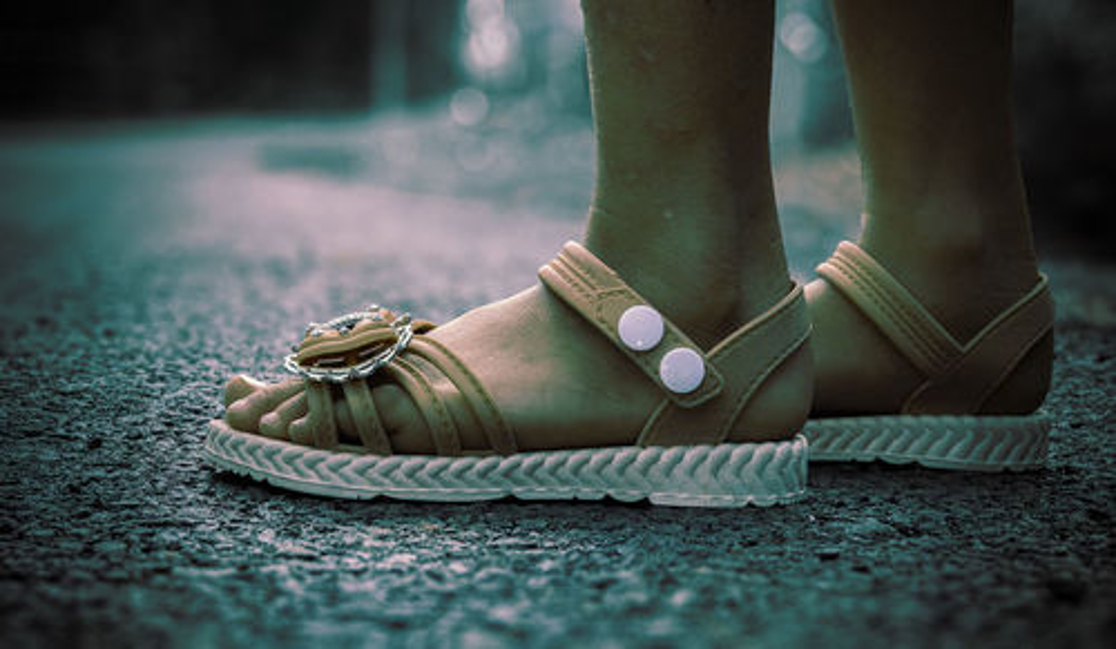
<question>The second sandal near (945, 384): how wide? Report lengths in cm.</question>
<answer>10.4cm</answer>
<question>How long does the braided rubber sole near (527, 471) measure from end to end? Report lengths in cm.</question>
<answer>23.9cm</answer>
<question>Can you estimate how wide the sandal near (501, 471) actually is? Report lengths in cm.</question>
<answer>9.1cm</answer>
<question>How long is the decorative buckle, as best you can tell? Report lengths in cm.</question>
<answer>5.5cm</answer>
<question>Report the depth value at the sandal near (501, 471). Report lengths in cm.</question>
<answer>62.4cm</answer>
<question>What is the longest measurement of the sandal near (501, 471)? Report lengths in cm.</question>
<answer>24.0cm</answer>
